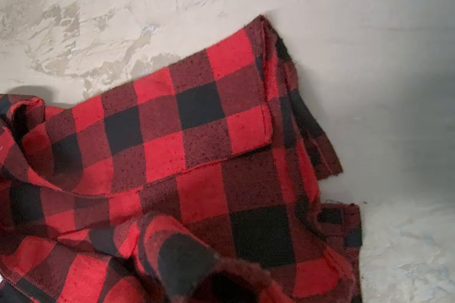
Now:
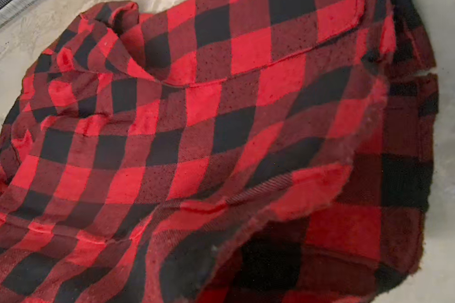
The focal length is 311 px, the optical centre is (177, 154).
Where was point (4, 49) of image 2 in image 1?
out of view
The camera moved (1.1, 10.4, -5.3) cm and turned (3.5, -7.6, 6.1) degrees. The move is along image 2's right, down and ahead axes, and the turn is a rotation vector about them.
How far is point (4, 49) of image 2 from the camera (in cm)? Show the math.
Same point in image 1: out of view, so can't triangulate
Depth ≈ 69.3 cm
